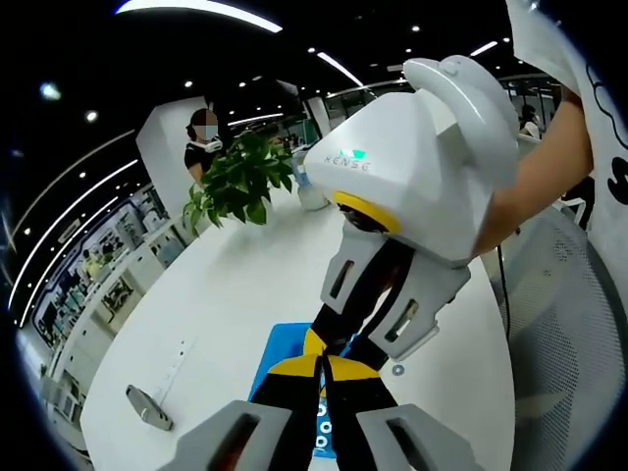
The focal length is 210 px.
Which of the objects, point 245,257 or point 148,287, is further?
point 148,287

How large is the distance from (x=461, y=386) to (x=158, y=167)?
349.3 centimetres

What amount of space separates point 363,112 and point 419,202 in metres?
0.041

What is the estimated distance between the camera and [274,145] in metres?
0.566

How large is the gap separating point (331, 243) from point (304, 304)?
0.599ft

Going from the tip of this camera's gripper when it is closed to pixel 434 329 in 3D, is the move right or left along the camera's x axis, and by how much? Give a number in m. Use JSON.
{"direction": "right", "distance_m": 0.054}

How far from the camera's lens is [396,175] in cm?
5.3

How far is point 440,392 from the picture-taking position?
0.174 metres

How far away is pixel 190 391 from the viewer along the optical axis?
256 millimetres

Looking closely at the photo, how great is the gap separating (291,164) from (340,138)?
0.599 meters

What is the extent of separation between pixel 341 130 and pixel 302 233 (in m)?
0.532

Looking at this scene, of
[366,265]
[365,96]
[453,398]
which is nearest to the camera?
[366,265]

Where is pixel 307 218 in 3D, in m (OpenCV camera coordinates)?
(-0.056, -0.111, 0.664)

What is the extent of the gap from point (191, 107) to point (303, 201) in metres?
3.098

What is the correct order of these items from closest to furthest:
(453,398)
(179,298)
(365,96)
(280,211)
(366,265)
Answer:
(366,265)
(453,398)
(179,298)
(280,211)
(365,96)

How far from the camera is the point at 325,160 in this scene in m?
0.066

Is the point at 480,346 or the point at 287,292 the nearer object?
the point at 480,346

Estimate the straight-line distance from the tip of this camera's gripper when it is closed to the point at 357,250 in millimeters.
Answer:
63

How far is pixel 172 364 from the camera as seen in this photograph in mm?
314

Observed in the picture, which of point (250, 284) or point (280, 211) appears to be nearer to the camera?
point (250, 284)

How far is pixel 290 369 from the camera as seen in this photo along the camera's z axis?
85mm

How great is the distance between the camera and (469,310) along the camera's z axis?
244mm

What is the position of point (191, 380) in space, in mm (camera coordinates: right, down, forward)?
(-252, 242, 276)

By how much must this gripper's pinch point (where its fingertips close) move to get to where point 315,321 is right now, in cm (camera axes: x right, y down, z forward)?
(-1.0, -1.0, 2.5)

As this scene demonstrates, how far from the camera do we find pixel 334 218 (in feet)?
1.988

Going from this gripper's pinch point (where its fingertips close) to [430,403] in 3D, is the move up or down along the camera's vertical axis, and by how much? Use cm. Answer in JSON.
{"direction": "down", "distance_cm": 11.7}

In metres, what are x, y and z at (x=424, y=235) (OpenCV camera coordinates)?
(0.034, -0.006, 0.065)
